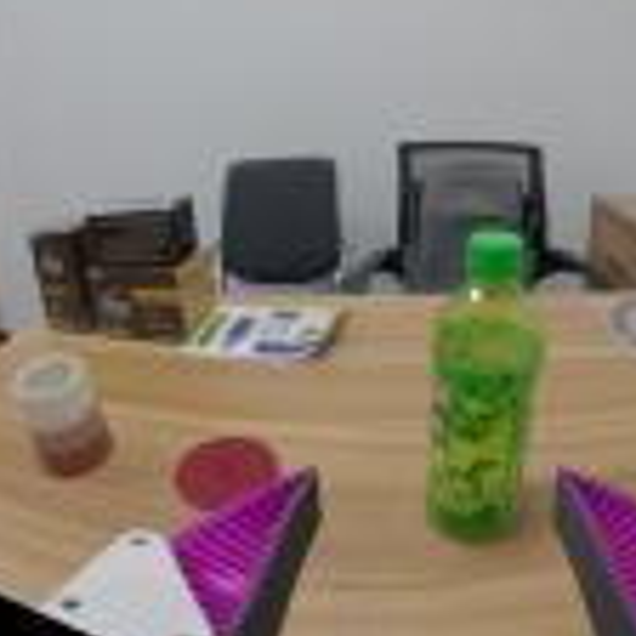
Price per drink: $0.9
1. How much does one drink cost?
$0.9
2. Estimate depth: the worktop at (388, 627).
roughly 247mm
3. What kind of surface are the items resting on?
A light wooden table
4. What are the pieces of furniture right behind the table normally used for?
They are chairs, used for sitting on.
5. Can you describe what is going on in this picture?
A gripper with purple ridged fingers is reaching over a light wooden table that holds a green drink bottle, a cup, a round red mat, a printed sheet and some dark boxes. Two dark chairs stand behind the table in front of a plain, pale wall.
